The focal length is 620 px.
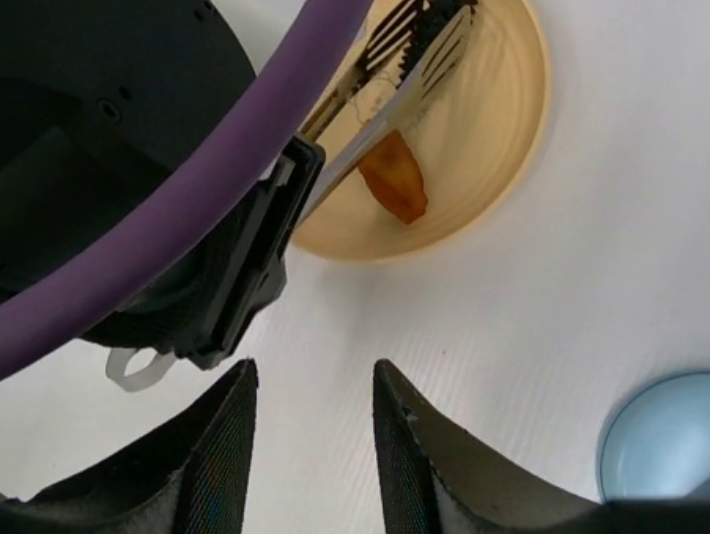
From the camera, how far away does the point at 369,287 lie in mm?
374

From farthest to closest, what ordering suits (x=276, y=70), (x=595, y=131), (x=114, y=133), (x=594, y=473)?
(x=595, y=131) → (x=594, y=473) → (x=114, y=133) → (x=276, y=70)

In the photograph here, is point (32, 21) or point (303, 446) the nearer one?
point (32, 21)

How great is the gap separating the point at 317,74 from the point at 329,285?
0.309 m

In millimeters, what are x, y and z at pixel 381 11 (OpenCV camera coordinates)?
(16, -155, 379)

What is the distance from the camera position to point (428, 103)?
374mm

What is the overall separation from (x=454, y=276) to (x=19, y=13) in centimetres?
29.7

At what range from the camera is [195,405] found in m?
0.108

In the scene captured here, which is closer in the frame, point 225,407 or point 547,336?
point 225,407

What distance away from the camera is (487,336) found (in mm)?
352

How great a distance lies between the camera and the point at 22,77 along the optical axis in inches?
3.32

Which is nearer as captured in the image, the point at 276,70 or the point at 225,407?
the point at 276,70

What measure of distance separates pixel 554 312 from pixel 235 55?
0.267m

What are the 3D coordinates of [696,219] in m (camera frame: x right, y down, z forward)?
(0.180, -0.025, 0.332)

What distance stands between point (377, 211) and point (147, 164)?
0.910 ft

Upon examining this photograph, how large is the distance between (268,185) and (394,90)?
179mm

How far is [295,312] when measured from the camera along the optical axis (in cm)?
38.4

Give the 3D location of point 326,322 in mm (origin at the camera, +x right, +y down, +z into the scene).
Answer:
(-18, 34, 378)

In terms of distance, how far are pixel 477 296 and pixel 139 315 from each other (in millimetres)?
198

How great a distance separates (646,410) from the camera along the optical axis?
316mm

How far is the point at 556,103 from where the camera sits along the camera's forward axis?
1.178 feet

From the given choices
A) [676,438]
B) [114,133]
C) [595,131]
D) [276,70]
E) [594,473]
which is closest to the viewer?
[276,70]

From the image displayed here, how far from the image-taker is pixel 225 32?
0.402ft
